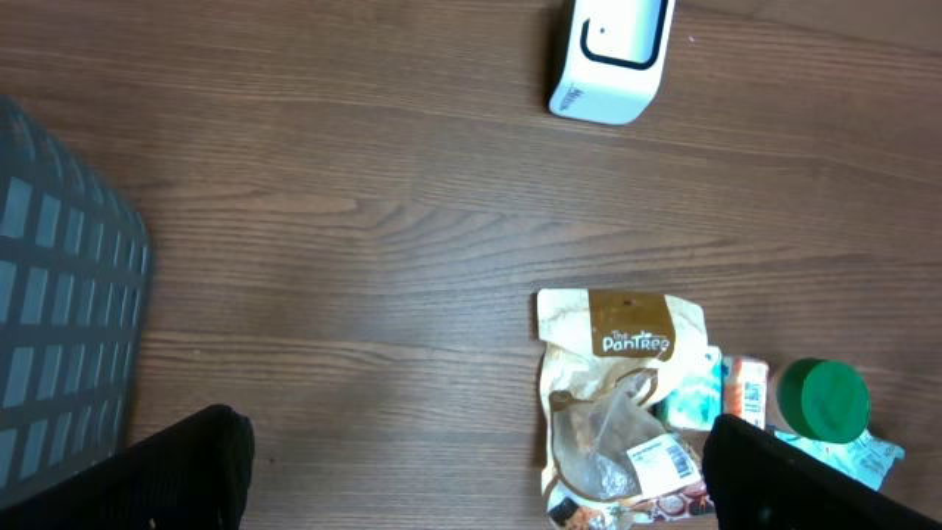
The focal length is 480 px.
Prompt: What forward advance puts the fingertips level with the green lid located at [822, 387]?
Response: ~9.0 in

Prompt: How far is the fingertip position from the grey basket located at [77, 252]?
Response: ~10.6 in

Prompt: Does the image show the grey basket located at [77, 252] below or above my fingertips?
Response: above

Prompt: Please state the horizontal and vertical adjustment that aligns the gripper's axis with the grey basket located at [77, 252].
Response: left 8.4 in and down 1.3 in

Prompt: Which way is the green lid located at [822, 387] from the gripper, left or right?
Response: right

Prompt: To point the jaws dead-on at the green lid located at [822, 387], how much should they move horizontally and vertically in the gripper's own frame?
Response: right 11.0 in and down 7.2 in

